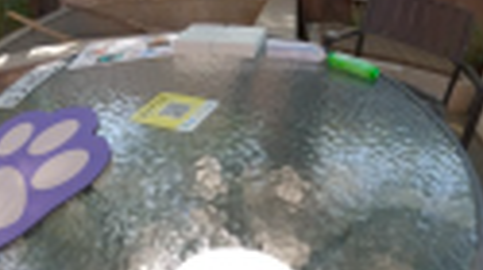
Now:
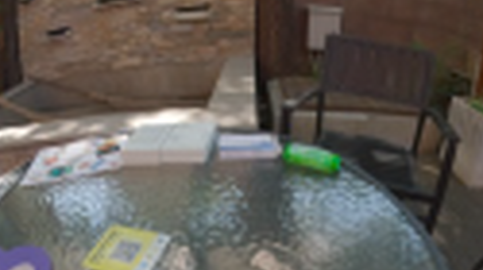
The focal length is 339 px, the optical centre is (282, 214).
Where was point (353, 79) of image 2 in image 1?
[394, 24]
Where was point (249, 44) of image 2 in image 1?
out of view
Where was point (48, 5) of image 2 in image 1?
out of view
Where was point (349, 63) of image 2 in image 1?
[392, 10]
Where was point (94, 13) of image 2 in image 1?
out of view
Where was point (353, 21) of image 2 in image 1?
out of view
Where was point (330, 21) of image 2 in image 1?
out of view
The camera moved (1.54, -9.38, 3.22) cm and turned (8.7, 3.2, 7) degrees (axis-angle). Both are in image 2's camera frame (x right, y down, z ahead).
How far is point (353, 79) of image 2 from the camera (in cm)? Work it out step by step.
In image 1: (394, 24)
Lens distortion: too large to triangulate
Depth by eye: about 135.0 cm
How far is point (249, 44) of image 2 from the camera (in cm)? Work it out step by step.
In image 1: out of view, so can't triangulate
Depth by eye: about 286.2 cm
